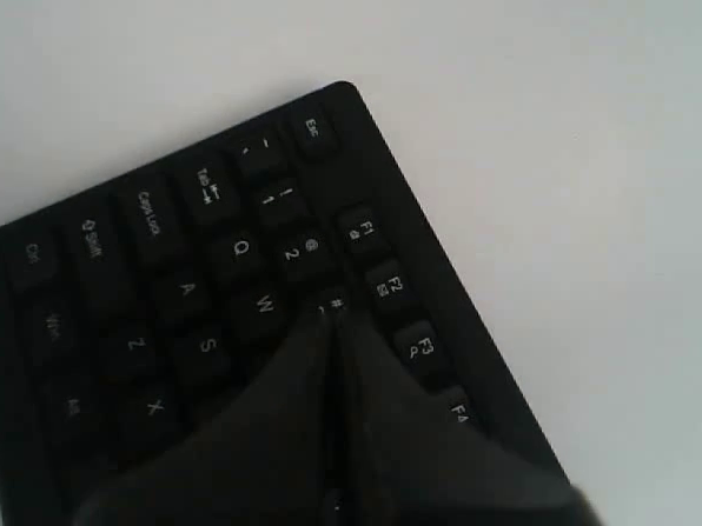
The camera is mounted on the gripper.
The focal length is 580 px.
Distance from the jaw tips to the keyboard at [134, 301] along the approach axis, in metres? ~0.054 m
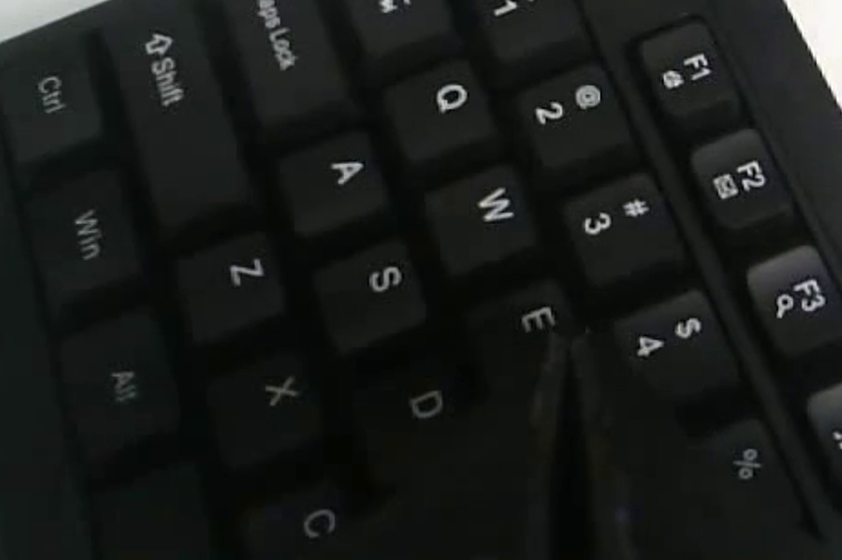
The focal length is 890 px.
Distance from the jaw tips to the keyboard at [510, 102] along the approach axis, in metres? ~0.036 m
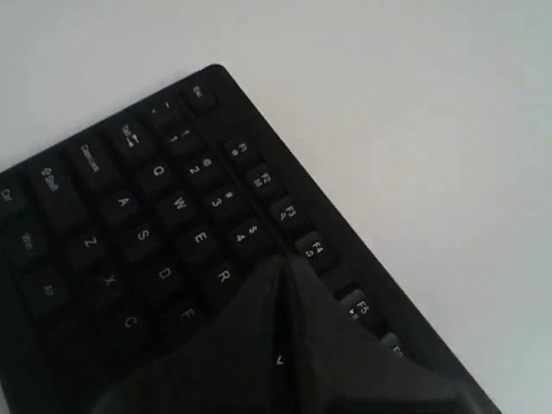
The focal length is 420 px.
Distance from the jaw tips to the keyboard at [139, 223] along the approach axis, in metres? ~0.062 m
